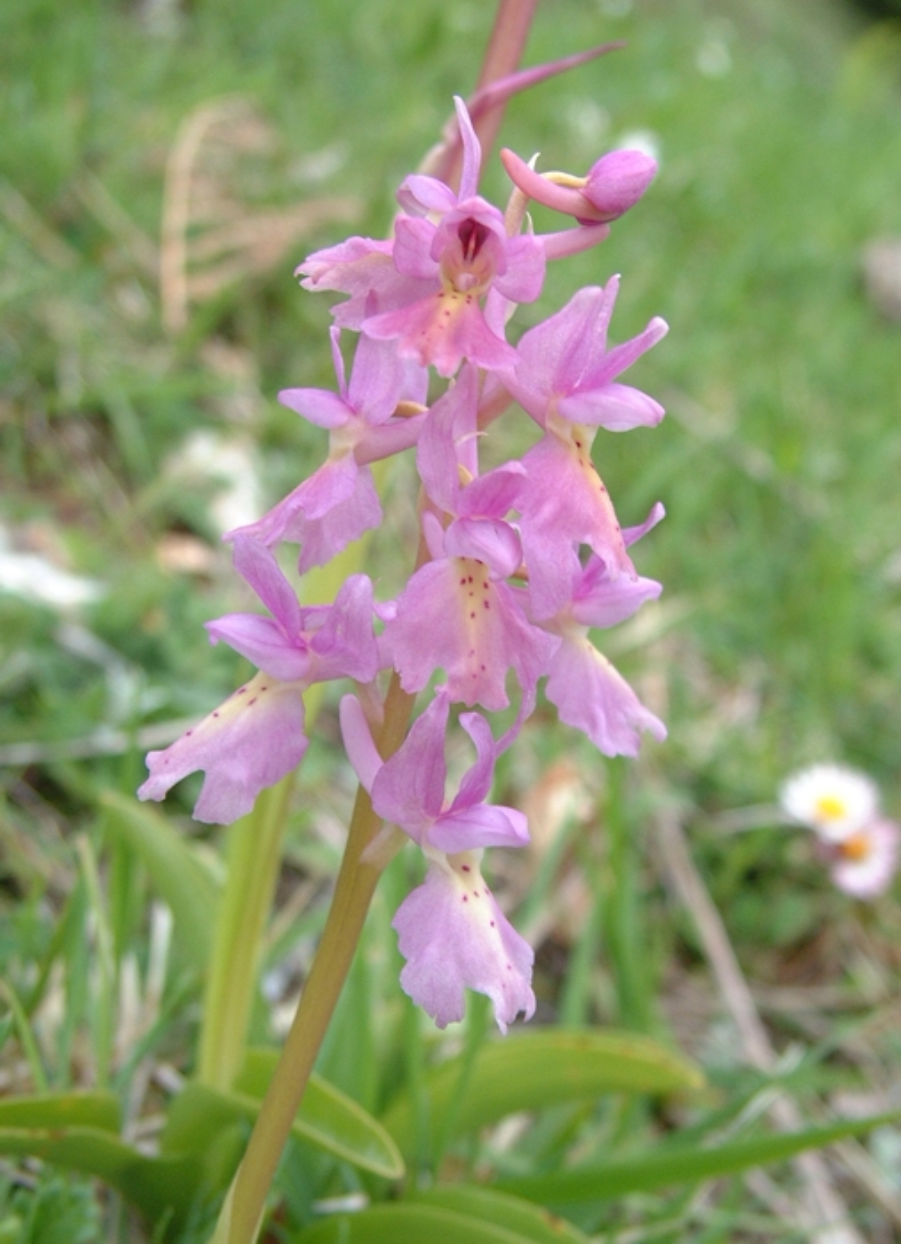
Q1. Does the green leaf at 542,1079 lie farther from the camera than the pale pink floret at 452,852? Reply YES or NO.
A1. YES

Q2. How far is the green flower stem at 251,885 from where the picture was taken? Use cm. Use a full sentence.
A2. The camera depth at the green flower stem at 251,885 is 17.6 centimeters.

Q3. What's the distance from my viewpoint to the pink petal at 461,946? Use cm. Tell me briefly.
A3. The depth of the pink petal at 461,946 is 13.4 centimeters.

